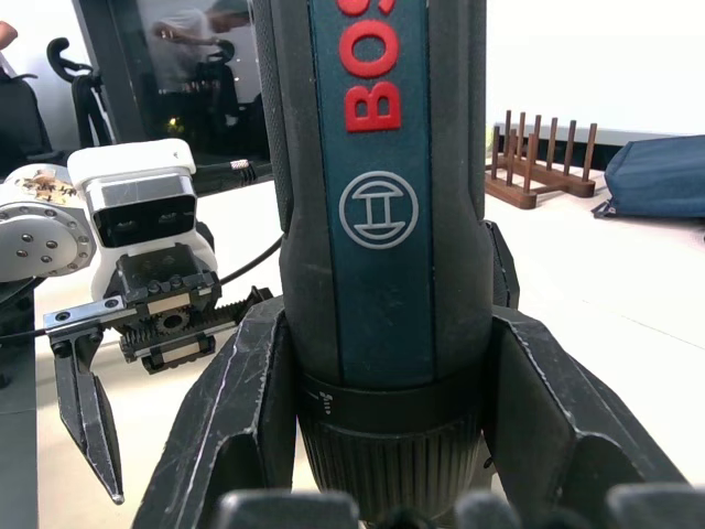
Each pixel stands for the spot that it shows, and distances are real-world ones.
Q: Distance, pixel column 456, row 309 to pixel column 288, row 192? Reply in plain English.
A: Between pixel column 456, row 309 and pixel column 288, row 192, the distance is 32 millimetres.
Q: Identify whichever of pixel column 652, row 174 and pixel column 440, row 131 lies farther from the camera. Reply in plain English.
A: Of pixel column 652, row 174 and pixel column 440, row 131, the more remote from the camera is pixel column 652, row 174.
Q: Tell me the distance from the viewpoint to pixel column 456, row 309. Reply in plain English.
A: Along the camera's viewing axis, pixel column 456, row 309 is 68 millimetres out.
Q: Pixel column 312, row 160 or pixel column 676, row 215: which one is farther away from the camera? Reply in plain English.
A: Comparing pixel column 312, row 160 with pixel column 676, row 215, the object at greater depth is pixel column 676, row 215.
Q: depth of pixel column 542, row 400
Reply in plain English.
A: Measured from the camera, pixel column 542, row 400 is 62 millimetres away.
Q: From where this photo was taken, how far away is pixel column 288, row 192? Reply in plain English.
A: The estimated depth of pixel column 288, row 192 from the camera is 67 millimetres.
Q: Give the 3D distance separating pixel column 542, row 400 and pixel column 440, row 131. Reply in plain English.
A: Pixel column 542, row 400 and pixel column 440, row 131 are 41 millimetres apart.
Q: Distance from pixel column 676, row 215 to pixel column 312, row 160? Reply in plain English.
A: A string stretched from pixel column 312, row 160 to pixel column 676, row 215 would measure 551 millimetres.
